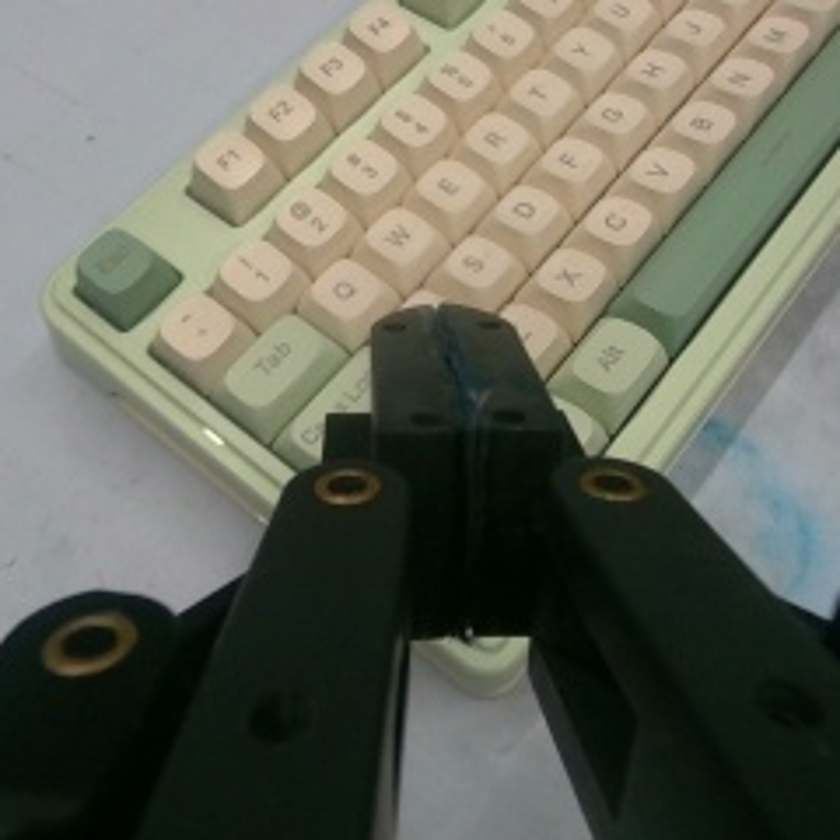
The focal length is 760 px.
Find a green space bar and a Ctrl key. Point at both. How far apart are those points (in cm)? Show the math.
Green space bar: at (677, 288), depth ≈ 16.6 cm
Ctrl key: at (124, 274), depth ≈ 17.3 cm
Gap across the image ≈ 12.4 cm
Depth gap = 17.3 − 16.6 = 0.7 cm
Total distance = √(gap across the image² + depth gap²) = √(12.4² + 0.7²) = 12.4 cm
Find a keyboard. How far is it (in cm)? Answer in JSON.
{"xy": [589, 166], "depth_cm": 18.2}
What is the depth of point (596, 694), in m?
0.07
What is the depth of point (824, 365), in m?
0.18
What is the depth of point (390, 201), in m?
0.18
